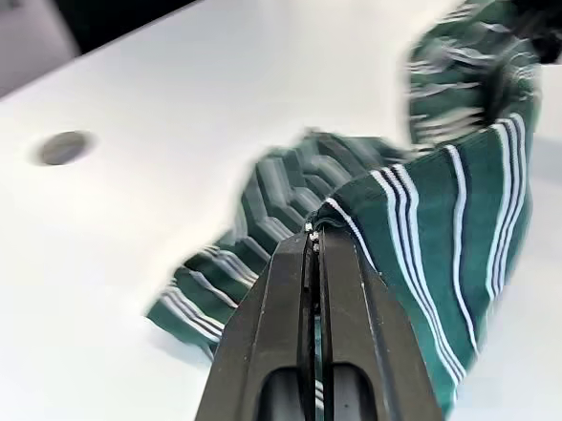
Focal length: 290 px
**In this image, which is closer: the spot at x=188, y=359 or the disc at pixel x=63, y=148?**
The spot at x=188, y=359.

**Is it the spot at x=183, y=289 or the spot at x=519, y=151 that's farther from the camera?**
The spot at x=183, y=289.

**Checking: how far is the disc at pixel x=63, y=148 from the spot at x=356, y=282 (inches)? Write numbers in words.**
Fourteen inches.

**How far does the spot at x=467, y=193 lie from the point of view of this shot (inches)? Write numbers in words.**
Four inches.

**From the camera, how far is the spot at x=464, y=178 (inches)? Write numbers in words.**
Four inches.

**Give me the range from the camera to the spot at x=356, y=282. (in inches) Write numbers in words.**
Three inches.

